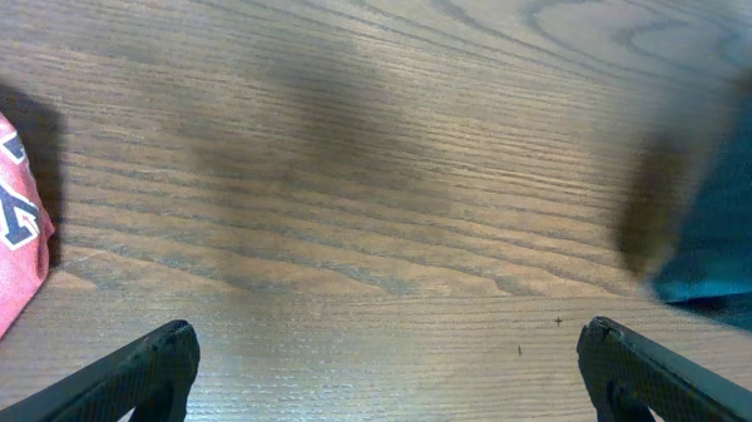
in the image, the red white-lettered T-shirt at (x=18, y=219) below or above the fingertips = above
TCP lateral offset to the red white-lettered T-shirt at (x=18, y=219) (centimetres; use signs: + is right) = -17.4
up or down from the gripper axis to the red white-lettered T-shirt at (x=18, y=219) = down
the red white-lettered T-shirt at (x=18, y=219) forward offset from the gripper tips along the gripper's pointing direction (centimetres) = 9.3
